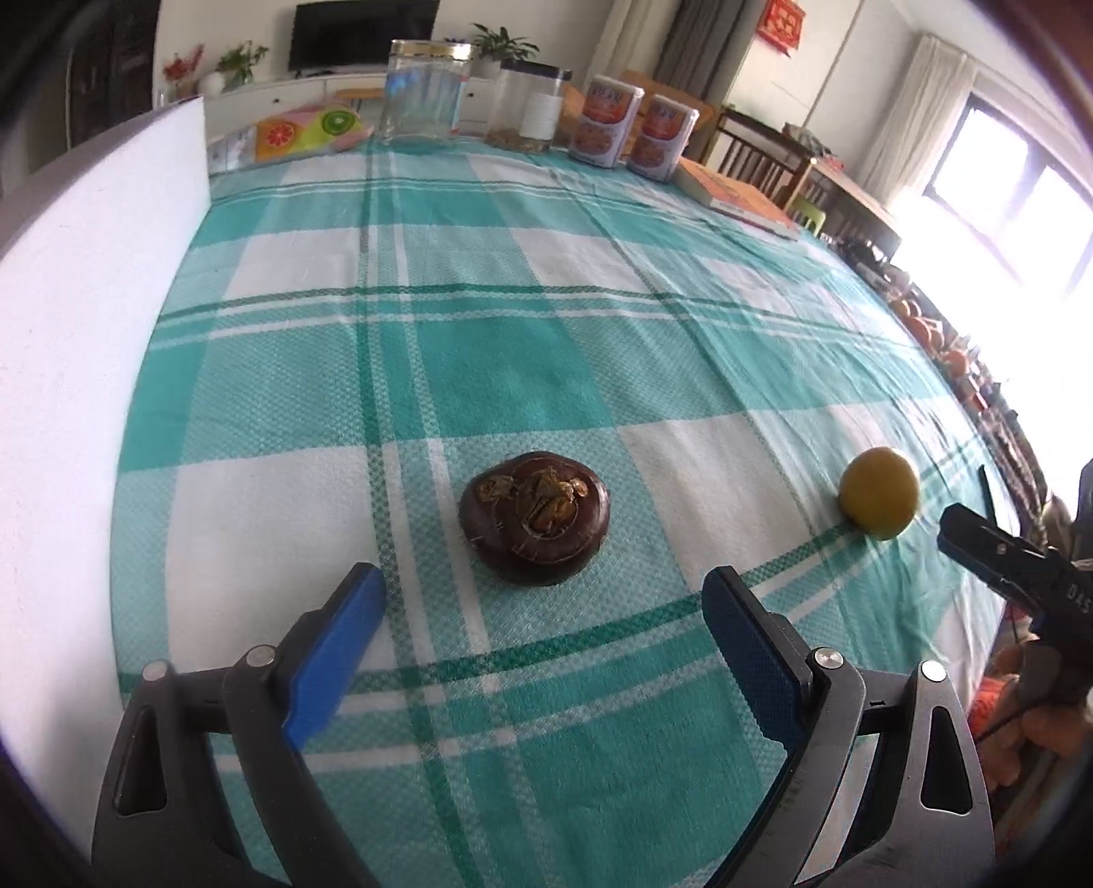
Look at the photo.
<question>With the camera held level facing north, which way from centre lies the yellow-green round fruit seen at (x=878, y=488), west or east?</question>
<answer>east</answer>
<question>Copying the photo's arrangement of the yellow-green round fruit seen at (x=878, y=488) and the dark brown round fruit seen at (x=537, y=513) onto a shelf, which side would the dark brown round fruit seen at (x=537, y=513) occupy, right or left?</question>
<answer>left</answer>
